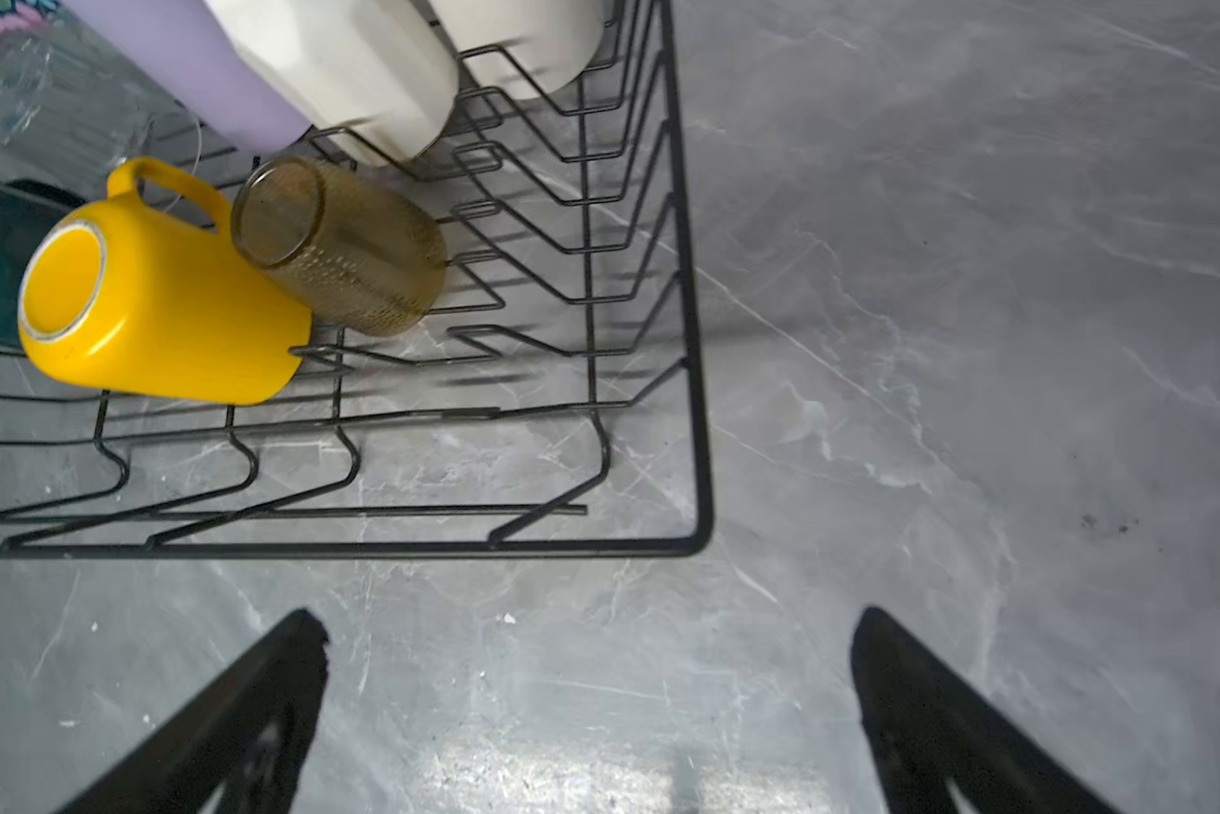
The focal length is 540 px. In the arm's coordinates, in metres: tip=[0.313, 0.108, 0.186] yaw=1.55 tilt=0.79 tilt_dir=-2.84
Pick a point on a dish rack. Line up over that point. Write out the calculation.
Dish rack: at (505, 431)
Going straight down, the gripper lands at: (686, 549)
Offset right in the picture: about -0.093 m
Offset up in the picture: about 0.052 m
Picture right, in the arm's axes = (cos(yaw), sin(yaw)) = (cos(1.55), sin(1.55)) = (0.021, 1.000)
Picture up, in the arm's axes = (-sin(yaw), cos(yaw)) = (-1.000, 0.021)
Move = offset right * picture right + offset up * picture up = -0.093 * (0.021, 1.000) + 0.052 * (-1.000, 0.021) = (-0.054, -0.092) m
New position = tip + move = (0.313, 0.108) + (-0.054, -0.092) = (0.259, 0.016) m
Distance to move = sqrt((-0.054)^2 + (-0.092)^2) = 0.107 m
Lined up already (within 0.02 m)? 0.107 >= 0.02, so no
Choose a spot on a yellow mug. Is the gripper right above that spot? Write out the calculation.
Yellow mug: at (151, 314)
Going straight down, the gripper lands at: (686, 549)
Offset right in the picture: about -0.208 m
Offset up in the picture: about 0.090 m
Picture right, in the arm's axes = (cos(yaw), sin(yaw)) = (cos(1.55), sin(1.55)) = (0.021, 1.000)
Picture up, in the arm's axes = (-sin(yaw), cos(yaw)) = (-1.000, 0.021)
Move = offset right * picture right + offset up * picture up = -0.208 * (0.021, 1.000) + 0.090 * (-1.000, 0.021) = (-0.094, -0.206) m
New position = tip + move = (0.313, 0.108) + (-0.094, -0.206) = (0.219, -0.098) m
Distance to move = sqrt((-0.094)^2 + (-0.206)^2) = 0.226 m
Lined up (within 0.02 m)? 0.226 >= 0.02, so no
